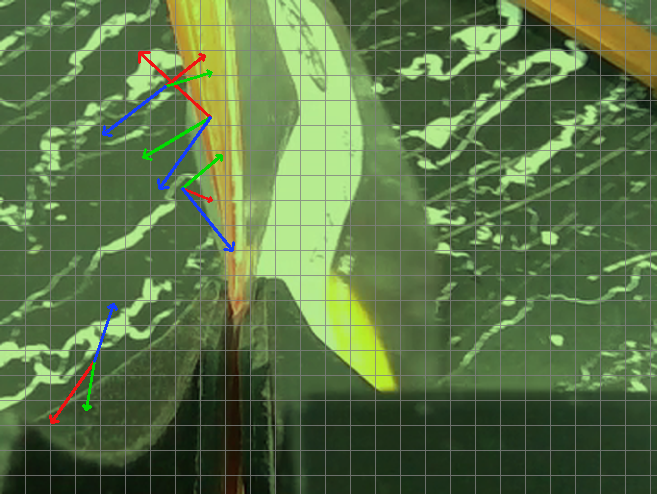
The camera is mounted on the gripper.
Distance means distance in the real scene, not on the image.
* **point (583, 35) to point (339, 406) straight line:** 36 cm
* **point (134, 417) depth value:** 7 cm
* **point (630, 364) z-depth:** 32 cm
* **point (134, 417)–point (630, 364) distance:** 28 cm
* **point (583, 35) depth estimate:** 35 cm
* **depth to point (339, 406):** 4 cm
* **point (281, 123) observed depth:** 15 cm
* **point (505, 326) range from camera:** 33 cm
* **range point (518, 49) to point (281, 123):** 27 cm
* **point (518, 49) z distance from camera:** 38 cm
